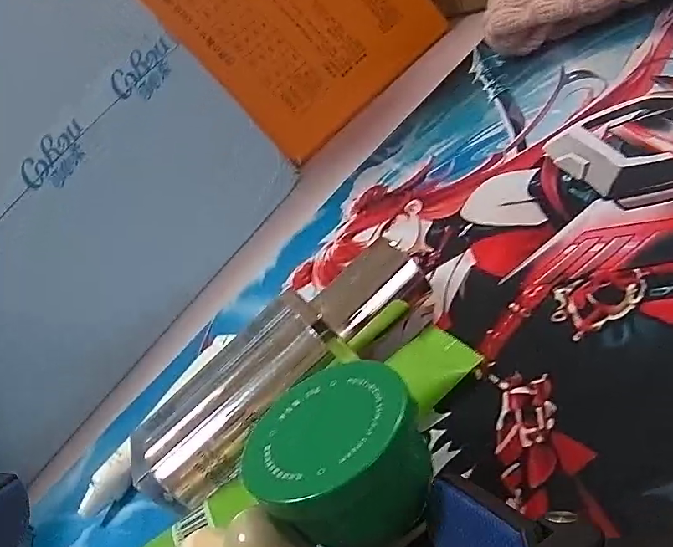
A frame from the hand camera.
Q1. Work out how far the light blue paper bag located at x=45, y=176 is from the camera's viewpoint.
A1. Approx. 374 mm

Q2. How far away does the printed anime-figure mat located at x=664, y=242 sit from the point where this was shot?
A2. Approx. 177 mm

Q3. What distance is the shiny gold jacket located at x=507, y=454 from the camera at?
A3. Not in the image

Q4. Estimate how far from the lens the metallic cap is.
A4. Approx. 213 mm

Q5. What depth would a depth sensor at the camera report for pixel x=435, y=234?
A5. Approx. 275 mm

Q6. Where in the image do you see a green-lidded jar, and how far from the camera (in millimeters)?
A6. x=337, y=453, 140 mm

